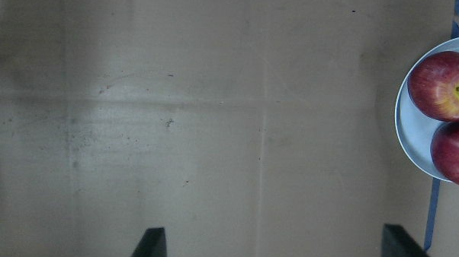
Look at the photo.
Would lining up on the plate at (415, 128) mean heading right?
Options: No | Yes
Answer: Yes
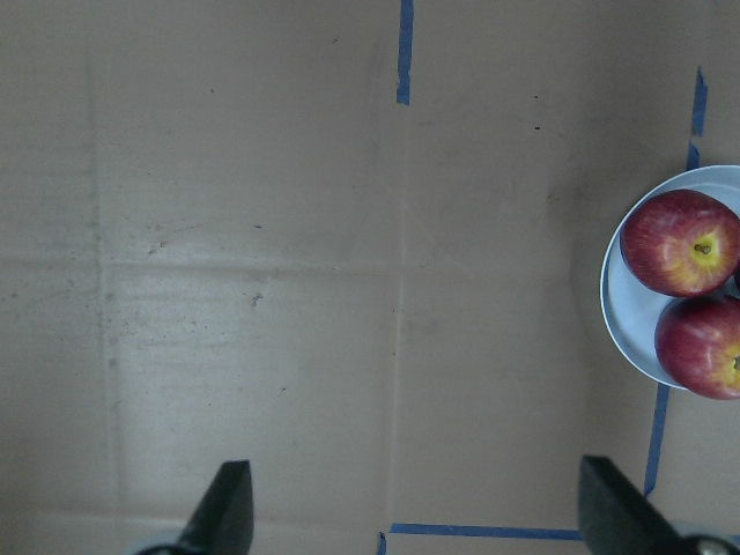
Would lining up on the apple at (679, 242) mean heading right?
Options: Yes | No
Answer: Yes
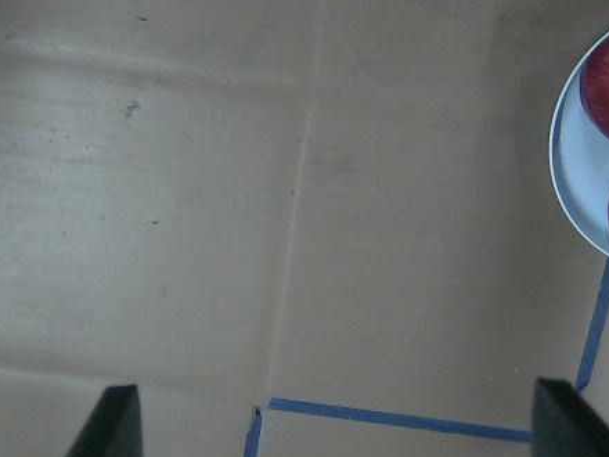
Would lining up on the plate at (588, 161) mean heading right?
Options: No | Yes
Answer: Yes
